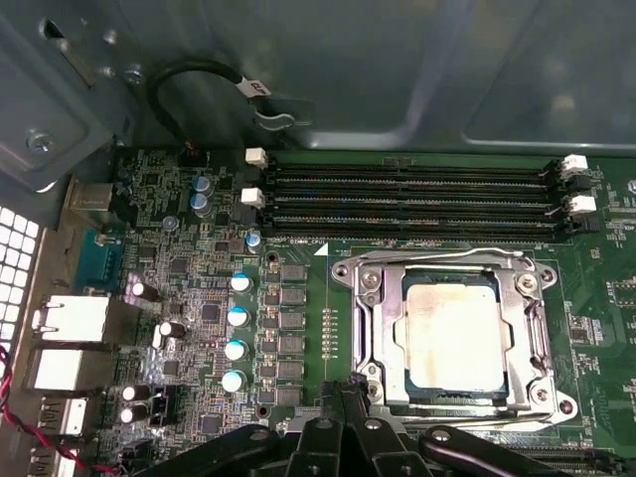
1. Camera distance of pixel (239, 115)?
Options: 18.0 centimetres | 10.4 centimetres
18.0 centimetres
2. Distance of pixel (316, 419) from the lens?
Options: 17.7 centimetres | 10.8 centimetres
10.8 centimetres
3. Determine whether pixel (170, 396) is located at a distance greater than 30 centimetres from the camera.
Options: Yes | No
No
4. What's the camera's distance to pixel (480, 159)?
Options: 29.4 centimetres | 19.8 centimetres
19.8 centimetres
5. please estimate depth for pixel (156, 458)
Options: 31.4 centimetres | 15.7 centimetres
15.7 centimetres
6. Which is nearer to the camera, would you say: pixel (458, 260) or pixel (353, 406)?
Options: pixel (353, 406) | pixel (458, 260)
pixel (353, 406)
